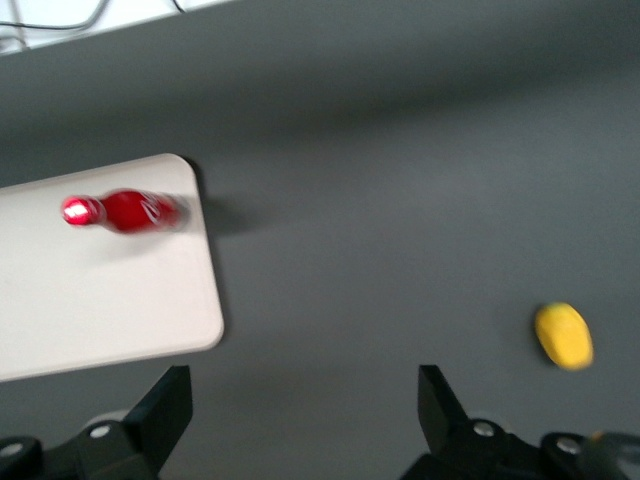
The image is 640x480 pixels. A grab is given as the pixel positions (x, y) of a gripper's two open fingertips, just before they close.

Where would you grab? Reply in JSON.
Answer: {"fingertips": [[526, 340], [589, 322]]}

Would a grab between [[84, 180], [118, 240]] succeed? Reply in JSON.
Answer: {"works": true}

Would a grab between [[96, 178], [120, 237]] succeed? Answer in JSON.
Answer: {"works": true}

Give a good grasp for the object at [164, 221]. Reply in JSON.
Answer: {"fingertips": [[102, 245], [111, 182]]}

